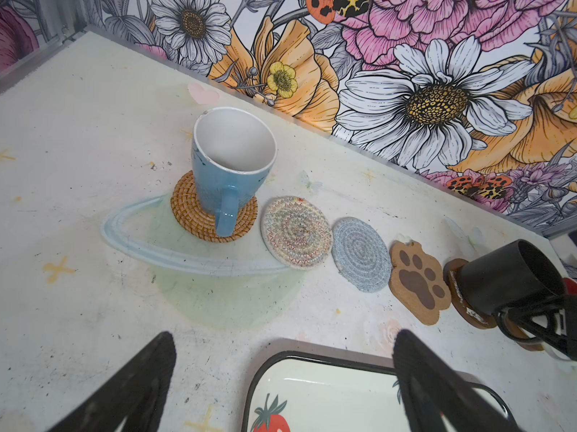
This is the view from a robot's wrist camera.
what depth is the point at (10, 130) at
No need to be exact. The point at (10, 130) sits about 0.26 metres away.
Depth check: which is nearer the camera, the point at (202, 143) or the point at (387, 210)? The point at (202, 143) is closer to the camera.
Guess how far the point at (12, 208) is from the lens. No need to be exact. Its depth is about 0.23 metres.
